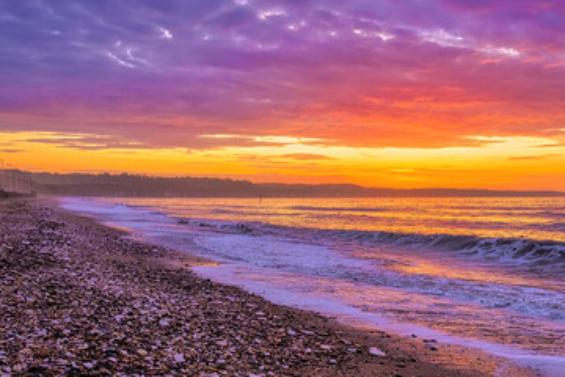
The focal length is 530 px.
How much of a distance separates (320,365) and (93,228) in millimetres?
35203

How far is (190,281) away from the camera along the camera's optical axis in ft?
52.1

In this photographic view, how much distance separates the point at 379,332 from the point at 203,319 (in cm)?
351

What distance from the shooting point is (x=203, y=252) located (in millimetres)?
27648

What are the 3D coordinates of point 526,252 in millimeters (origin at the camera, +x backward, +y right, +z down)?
(-29379, 13905, 3640)

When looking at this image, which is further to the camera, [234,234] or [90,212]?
[90,212]

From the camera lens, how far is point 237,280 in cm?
1779

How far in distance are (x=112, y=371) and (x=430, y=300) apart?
10.4 metres

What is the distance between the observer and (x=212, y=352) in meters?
7.99

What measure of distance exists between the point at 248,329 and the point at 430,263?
1793 cm

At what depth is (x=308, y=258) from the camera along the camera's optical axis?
84.3 feet

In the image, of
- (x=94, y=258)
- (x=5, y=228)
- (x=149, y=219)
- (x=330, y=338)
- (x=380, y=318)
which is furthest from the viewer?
(x=149, y=219)

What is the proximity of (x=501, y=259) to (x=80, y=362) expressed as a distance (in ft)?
82.7

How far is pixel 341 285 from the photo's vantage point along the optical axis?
1763cm

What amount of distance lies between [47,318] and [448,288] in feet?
40.9

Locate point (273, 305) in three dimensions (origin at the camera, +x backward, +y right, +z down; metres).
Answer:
(-12.92, -0.19, 2.85)

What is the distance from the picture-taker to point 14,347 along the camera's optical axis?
7100 mm

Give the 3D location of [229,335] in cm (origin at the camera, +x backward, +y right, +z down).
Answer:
(-917, -89, 252)

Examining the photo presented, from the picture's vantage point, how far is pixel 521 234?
40.8 metres

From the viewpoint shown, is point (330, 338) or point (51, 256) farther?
point (51, 256)

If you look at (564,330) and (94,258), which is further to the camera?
(94,258)

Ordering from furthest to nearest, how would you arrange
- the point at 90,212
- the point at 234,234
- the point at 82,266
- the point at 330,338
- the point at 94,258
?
1. the point at 90,212
2. the point at 234,234
3. the point at 94,258
4. the point at 82,266
5. the point at 330,338

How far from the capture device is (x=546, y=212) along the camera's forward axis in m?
73.3
